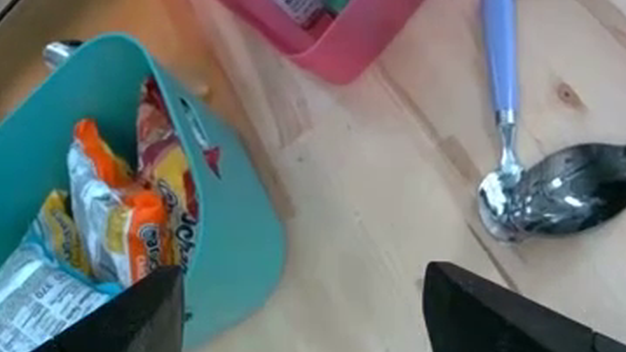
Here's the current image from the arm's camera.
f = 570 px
**Question:** If a marble started at the blue-handled spoon at (499,46) and rolled straight toward the left edge of the photo, would it cross the photo's centre line?
**Answer:** yes

**Question:** If the image is read out row by row starting from the top, is the black spoon at (579,189) reached after the blue-handled spoon at (499,46)?
**Answer:** yes

**Question:** Turn the image a quarter turn anticlockwise: which of the black spoon at (579,189) or the blue-handled spoon at (499,46) is then nearer the right-hand edge?
**Answer:** the black spoon

**Question:** With the camera held level facing south, which way from centre lies the black spoon at (579,189), east or west?
**Answer:** west

**Question:** Turn this picture through a full turn: is the blue-handled spoon at (499,46) then on the right or left of it?
**Answer:** right

